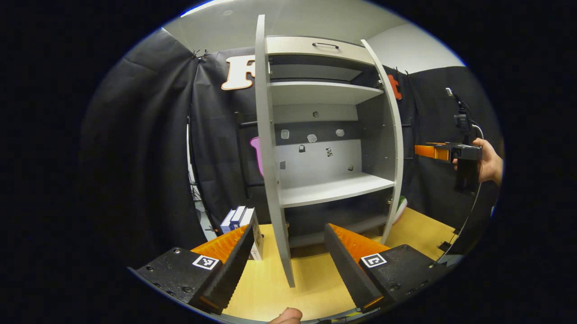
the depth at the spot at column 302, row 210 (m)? 0.761
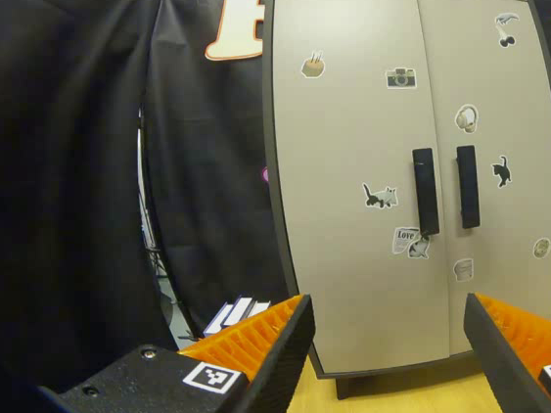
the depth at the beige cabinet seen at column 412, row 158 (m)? 0.420
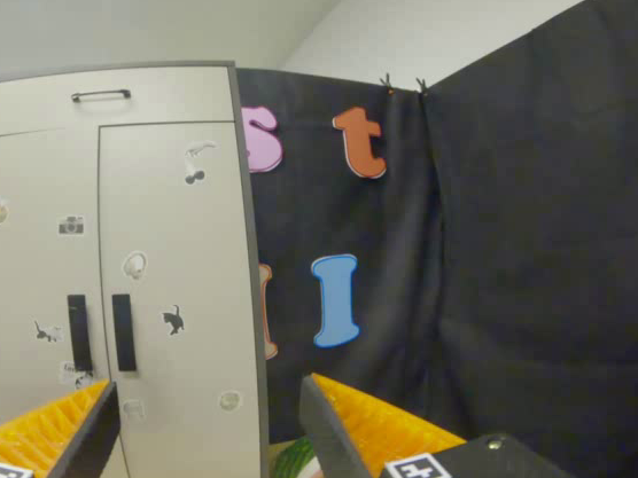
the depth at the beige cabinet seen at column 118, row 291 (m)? 0.514
